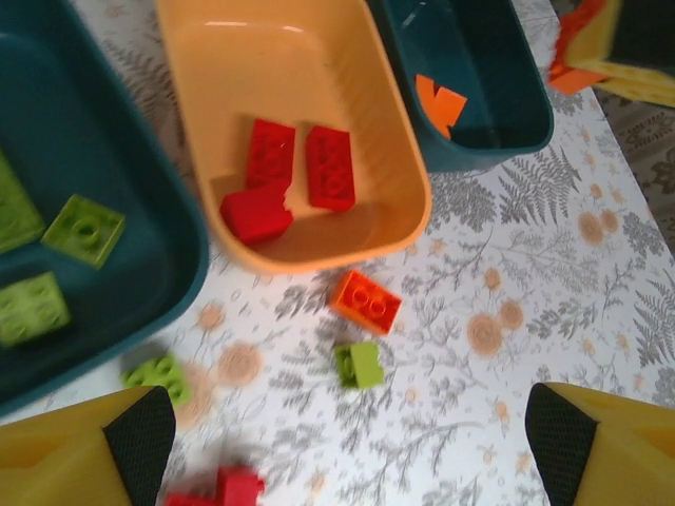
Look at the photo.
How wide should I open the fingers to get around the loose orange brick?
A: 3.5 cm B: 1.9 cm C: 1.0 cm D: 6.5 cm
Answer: A
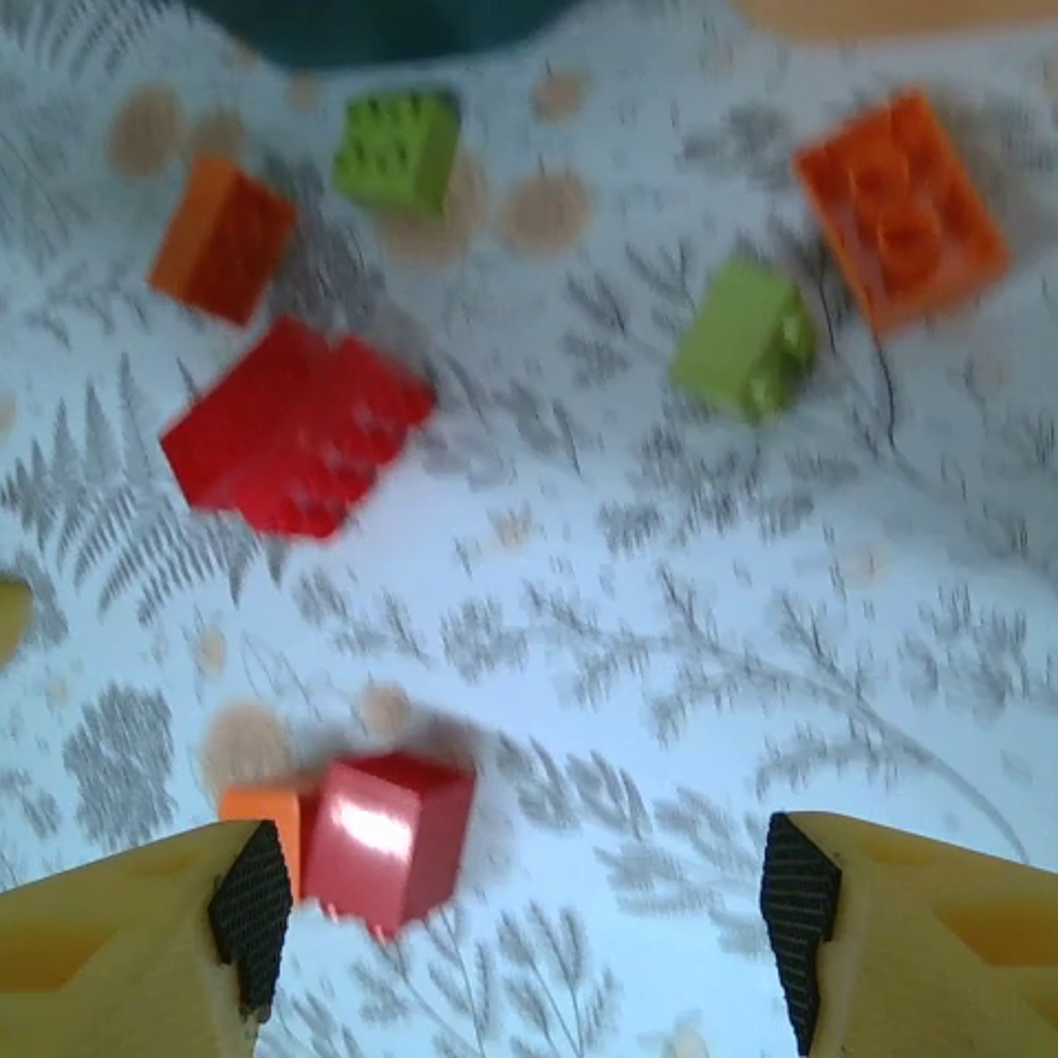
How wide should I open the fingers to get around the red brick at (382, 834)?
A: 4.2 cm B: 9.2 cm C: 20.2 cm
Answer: A
